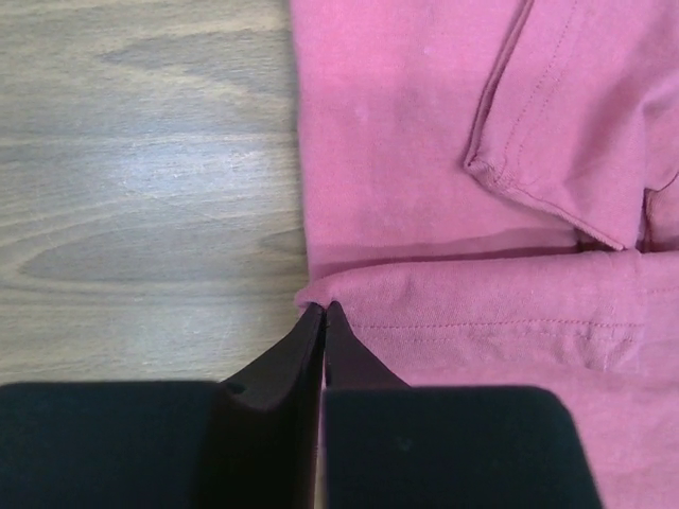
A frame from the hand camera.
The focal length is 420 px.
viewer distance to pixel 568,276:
15.2 cm
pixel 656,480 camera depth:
19.5 cm
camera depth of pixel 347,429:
3.2 cm
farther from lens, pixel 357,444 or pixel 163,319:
Pixel 163,319
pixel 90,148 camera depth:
15.6 cm
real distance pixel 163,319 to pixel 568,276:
16.1 cm
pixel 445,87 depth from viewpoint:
15.3 cm
